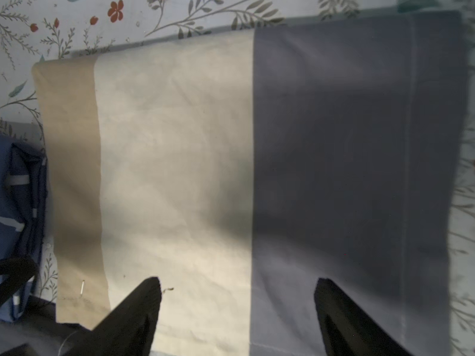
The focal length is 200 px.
Is the grey cloth at pixel 360,86 beyond where the jaws end up after a 100 mm advance along their pointing direction? True or false? -> false
For pointing straight at the grey cloth at pixel 360,86, is the needed shift up or down in the camera frame? -> up
The grey cloth at pixel 360,86, relative to the gripper: left side or right side? -> right
